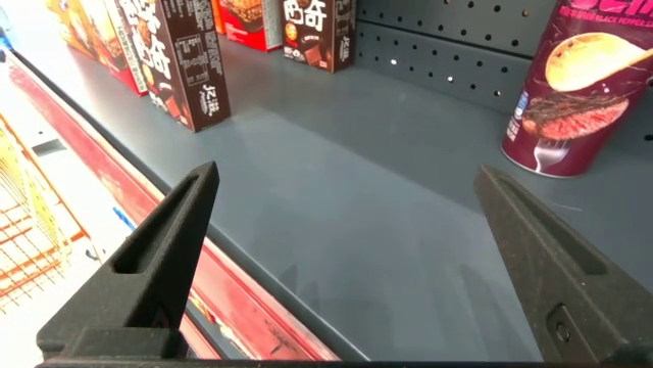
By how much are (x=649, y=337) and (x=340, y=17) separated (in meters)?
0.439

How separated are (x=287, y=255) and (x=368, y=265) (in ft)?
0.188

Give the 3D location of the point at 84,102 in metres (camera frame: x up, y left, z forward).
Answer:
(0.096, 0.285, 0.393)

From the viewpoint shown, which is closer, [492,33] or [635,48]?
[635,48]

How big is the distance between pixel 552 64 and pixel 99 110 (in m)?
0.451

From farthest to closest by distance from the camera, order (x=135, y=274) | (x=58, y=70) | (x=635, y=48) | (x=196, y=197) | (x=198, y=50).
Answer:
(x=58, y=70) > (x=198, y=50) > (x=635, y=48) > (x=196, y=197) > (x=135, y=274)

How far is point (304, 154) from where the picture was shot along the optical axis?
320 mm

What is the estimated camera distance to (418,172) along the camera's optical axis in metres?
0.299

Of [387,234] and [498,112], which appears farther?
[498,112]

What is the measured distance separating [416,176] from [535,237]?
0.685 ft

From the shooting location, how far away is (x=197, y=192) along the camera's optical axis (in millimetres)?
104

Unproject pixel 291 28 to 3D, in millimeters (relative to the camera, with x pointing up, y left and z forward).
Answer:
(217, 46, 465)

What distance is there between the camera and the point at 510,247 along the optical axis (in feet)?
0.331

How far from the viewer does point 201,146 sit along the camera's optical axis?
0.328 m

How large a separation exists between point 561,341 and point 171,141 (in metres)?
0.341

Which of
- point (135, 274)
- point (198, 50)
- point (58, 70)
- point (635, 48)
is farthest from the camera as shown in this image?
point (58, 70)

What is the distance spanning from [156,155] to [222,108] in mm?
82

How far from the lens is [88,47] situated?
0.468 meters

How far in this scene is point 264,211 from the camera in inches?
10.48

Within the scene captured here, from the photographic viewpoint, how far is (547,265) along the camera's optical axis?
0.083 meters

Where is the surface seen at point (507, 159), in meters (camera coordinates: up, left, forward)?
(0.022, -0.172, 0.310)

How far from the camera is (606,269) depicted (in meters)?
0.077

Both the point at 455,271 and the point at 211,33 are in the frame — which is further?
the point at 211,33
